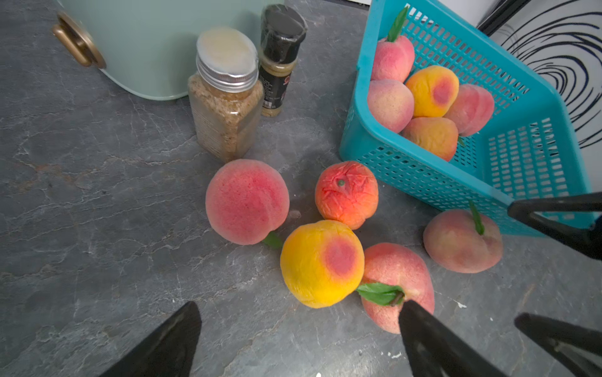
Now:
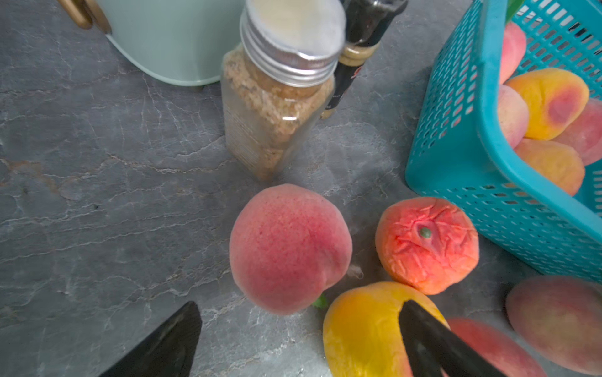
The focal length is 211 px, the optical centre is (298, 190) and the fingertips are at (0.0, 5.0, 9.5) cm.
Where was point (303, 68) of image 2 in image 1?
[234, 82]
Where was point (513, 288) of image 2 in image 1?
[426, 226]
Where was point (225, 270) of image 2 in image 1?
[206, 229]
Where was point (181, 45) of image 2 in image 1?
[158, 72]
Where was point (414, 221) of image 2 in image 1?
[334, 177]
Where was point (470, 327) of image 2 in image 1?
[380, 245]
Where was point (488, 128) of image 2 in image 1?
[358, 107]
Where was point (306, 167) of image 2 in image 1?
[262, 153]
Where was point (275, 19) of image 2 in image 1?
[214, 56]
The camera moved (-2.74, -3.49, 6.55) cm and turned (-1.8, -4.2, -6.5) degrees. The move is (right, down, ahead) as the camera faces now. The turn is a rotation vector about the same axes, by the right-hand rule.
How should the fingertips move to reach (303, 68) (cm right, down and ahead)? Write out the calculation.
In image 1: (234, 82)
Lens distortion: small
Without the rotation = (234, 82) rotated by (1.8, 4.2, 6.5) degrees = (262, 70)
Parallax in x = 262 - 303 = -41 px
Pixels from centre = 262 - 298 = -36 px
Depth = (focal length * move right - pixels from centre * move ahead) / parallax = (211 * (-2.74) - (-36) * 6.55) / (-41) = (-578.14 - (-235.8)) / (-41) = -342.34 / (-41) = 8.3 cm
Right of the camera: about 0.2 cm
Down from the camera: about -4.5 cm
From the fingertips = (right, down, depth) - fingertips = (0.2, -4.5, 8.3) - (0.0, 5.0, 9.5) = (0.2, -9.5, -1.2) cm
Between the fingers? no
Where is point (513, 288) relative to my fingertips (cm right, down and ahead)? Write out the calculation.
In image 1: (426, 226)
Lens distortion: small
Without the rotation = (426, 226) rotated by (1.8, 4.2, 6.5) degrees = (442, 237)
Parallax in x = 442 - 513 = -71 px
Pixels from centre = 442 - 298 = 144 px
Depth = (focal length * move right - pixels from centre * move ahead) / parallax = (211 * (-2.74) - 144 * 6.55) / (-71) = (-578.14 - 943.2) / (-71) = -1521.34 / (-71) = 21.4 cm
Right of the camera: about 21.9 cm
Down from the camera: about 9.3 cm
From the fingertips = (right, down, depth) - fingertips = (21.9, 9.3, 21.4) - (0.0, 5.0, 9.5) = (21.9, 4.3, 11.9) cm
Between the fingers? no
